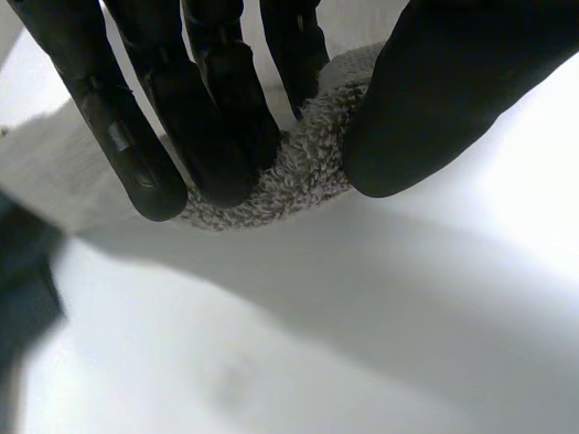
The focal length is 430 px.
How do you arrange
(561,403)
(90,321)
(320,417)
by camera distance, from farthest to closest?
(90,321) → (320,417) → (561,403)

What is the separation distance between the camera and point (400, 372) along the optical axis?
0.171 metres

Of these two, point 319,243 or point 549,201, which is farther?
point 319,243

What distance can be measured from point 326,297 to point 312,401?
44 mm

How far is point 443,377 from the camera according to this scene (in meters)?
0.163

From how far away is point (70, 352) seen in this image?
0.277 m

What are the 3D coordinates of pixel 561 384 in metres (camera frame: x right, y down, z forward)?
(0.092, 0.057, 0.149)

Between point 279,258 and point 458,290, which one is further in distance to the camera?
point 279,258

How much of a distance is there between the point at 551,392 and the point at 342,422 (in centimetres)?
7.6

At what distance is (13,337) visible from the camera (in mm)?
288

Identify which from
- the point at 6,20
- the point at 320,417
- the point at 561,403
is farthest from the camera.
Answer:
the point at 6,20

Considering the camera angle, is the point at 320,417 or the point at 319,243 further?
the point at 319,243

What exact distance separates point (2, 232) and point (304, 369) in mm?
239

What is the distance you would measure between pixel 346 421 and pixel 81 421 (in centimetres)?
16.9

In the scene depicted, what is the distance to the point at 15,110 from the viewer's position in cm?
48.0

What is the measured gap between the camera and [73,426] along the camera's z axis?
0.828 ft

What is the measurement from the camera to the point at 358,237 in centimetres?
19.7

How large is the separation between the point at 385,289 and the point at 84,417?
19.5 centimetres

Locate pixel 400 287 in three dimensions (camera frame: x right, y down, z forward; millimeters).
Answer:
(46, 29, 180)

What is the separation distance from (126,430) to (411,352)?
161 millimetres

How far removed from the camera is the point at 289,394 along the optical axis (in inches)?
7.44

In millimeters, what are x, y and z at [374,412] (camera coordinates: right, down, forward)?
(33, 76, 170)

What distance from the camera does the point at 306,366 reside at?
19.0 cm
